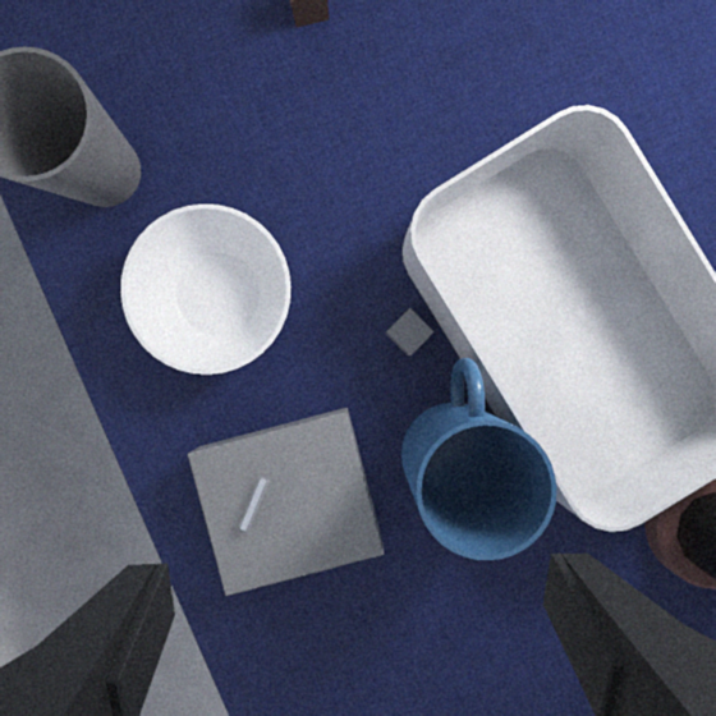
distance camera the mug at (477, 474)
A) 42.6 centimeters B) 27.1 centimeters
A
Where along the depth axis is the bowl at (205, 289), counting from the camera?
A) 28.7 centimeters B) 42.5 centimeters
B
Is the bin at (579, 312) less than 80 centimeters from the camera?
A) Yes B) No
A
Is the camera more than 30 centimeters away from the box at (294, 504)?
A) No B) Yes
B
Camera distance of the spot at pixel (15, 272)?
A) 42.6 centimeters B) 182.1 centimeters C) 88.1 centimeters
C
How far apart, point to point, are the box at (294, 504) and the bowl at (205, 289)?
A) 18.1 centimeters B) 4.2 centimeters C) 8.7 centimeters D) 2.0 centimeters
A
